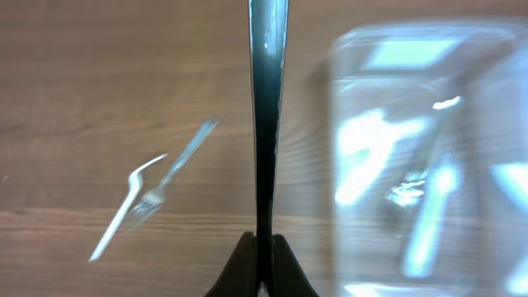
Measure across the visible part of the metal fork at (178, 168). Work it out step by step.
True span: about 19.3 cm
Opposite edges: (127, 230), (218, 121)
Span in the image = sqrt((218 - 127)^2 + (230 - 121)^2) = 142 px
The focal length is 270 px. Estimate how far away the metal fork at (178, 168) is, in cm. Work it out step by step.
Distance = focal length * true span / span in the image = 270 * 19.3 / 142 = 36.7 cm
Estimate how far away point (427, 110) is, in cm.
35.3
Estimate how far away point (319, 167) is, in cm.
35.4
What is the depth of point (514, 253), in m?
0.324
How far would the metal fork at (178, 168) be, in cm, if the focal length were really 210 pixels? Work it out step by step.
Distance = focal length * true span / span in the image = 210 * 19.3 / 142 = 28.5 cm
